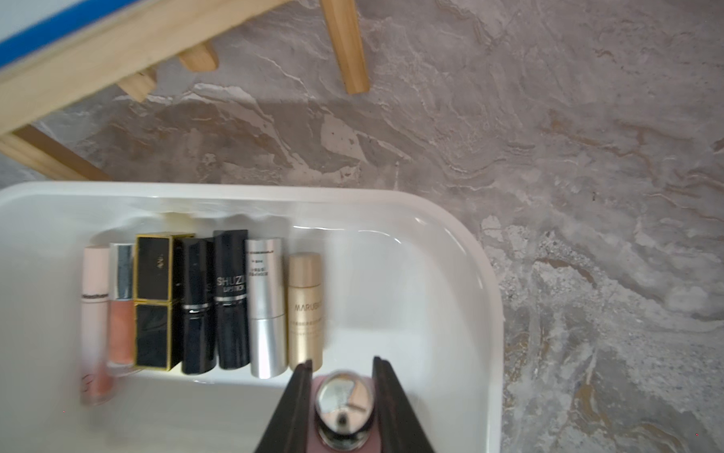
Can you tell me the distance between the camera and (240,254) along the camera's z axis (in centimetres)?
15.4

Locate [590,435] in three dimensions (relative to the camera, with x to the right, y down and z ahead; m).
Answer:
(0.145, 0.125, 0.184)

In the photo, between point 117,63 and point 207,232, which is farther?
point 207,232

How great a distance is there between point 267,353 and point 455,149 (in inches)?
6.44

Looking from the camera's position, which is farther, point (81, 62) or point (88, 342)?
point (88, 342)

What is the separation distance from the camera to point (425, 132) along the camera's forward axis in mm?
178

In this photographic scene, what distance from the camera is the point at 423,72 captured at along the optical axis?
177 millimetres

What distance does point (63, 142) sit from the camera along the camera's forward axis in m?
0.175

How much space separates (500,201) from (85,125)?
286 millimetres

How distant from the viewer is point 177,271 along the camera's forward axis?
0.154 m

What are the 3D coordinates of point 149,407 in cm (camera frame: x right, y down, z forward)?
(-14.3, 11.3, 17.3)

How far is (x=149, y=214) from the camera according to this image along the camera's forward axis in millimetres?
162

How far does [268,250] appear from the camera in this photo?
15.3cm

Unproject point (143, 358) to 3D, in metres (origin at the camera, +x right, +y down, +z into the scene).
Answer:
(-0.128, 0.072, 0.150)

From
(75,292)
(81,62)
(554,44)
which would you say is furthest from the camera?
(554,44)

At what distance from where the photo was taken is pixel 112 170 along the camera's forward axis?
0.175 m

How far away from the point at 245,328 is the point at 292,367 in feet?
0.113

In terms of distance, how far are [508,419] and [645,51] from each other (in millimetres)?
233

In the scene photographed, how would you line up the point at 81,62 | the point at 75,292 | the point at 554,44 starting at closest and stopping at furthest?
the point at 81,62 < the point at 75,292 < the point at 554,44

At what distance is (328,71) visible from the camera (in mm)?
175

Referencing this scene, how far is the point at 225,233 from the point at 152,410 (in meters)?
0.128

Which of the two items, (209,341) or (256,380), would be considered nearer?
(209,341)

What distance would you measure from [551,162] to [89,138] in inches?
12.22
